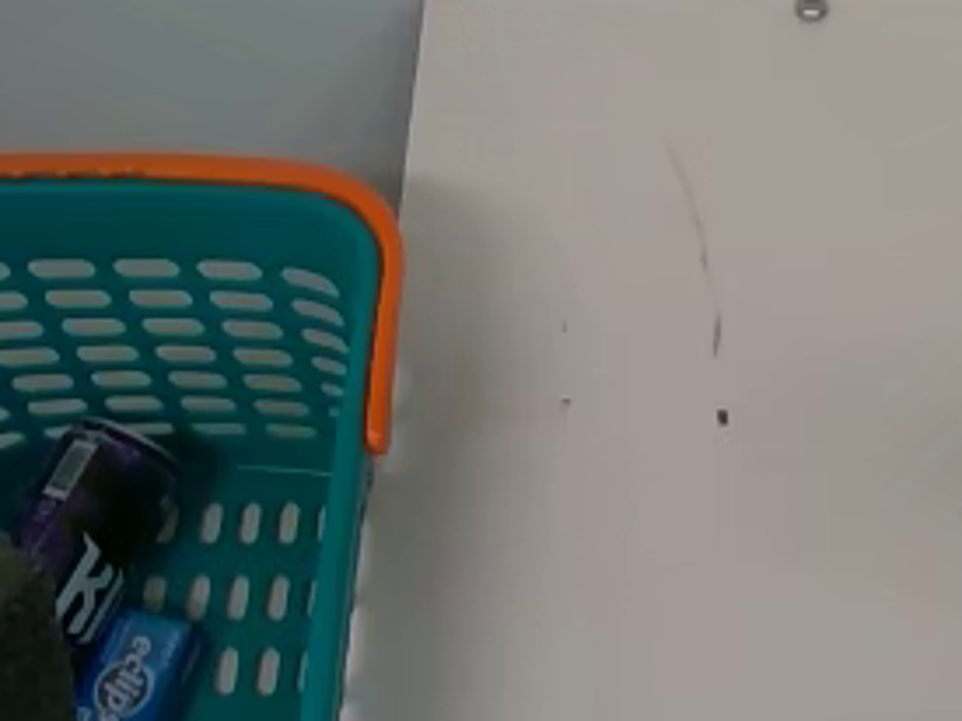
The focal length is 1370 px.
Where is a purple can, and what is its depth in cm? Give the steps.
Location: (103, 505)
Opposite edges: (26, 505), (136, 559)
Size in the image = sqrt((136 - 26)^2 + (559 - 505)^2) = 123 px
Actual size ≈ 5.0 cm
Distance = focal length * actual size / size in the image = 1370 * 5.0 / 123 = 55.7 cm
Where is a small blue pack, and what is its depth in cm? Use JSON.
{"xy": [134, 684], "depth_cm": 57.4}
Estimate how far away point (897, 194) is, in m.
0.548
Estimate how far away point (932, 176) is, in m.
0.551
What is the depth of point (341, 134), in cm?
68.4
